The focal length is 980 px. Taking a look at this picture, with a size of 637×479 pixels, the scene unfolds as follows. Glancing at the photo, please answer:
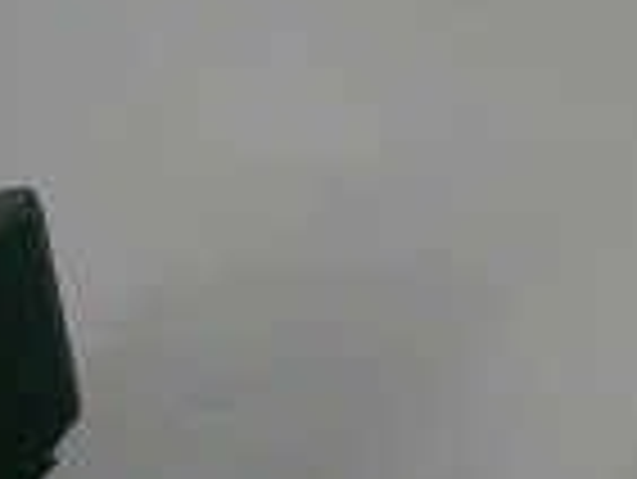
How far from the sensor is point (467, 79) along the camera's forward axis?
0.632ft

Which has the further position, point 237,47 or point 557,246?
point 237,47

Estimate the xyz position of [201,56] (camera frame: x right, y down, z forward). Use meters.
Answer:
(-0.021, -0.035, 0.196)

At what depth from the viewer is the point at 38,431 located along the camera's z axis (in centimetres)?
8.1

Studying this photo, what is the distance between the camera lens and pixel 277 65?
7.68 inches

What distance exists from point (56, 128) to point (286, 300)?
5.5cm

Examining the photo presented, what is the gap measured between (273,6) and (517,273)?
0.078 meters

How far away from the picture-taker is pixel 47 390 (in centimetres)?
8.2

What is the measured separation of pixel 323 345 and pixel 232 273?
20mm

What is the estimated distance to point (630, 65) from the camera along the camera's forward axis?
0.194m

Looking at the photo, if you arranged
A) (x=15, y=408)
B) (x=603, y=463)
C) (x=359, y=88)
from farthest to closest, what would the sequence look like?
(x=359, y=88) → (x=603, y=463) → (x=15, y=408)

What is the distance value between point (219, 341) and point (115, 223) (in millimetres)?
30

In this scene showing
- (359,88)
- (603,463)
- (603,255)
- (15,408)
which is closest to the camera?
(15,408)

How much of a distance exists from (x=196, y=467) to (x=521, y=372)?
5.1cm

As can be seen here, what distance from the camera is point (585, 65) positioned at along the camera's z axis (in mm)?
195

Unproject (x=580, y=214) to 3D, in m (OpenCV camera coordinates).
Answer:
(0.047, -0.005, 0.172)

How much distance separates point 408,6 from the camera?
20.5cm

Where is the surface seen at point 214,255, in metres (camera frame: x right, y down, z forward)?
(-0.016, 0.003, 0.169)

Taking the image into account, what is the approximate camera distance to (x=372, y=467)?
14.5 centimetres

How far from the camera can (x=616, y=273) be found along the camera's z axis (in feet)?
0.539

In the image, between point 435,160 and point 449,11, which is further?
point 449,11

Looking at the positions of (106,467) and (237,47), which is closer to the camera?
(106,467)

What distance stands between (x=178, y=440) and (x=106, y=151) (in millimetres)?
58
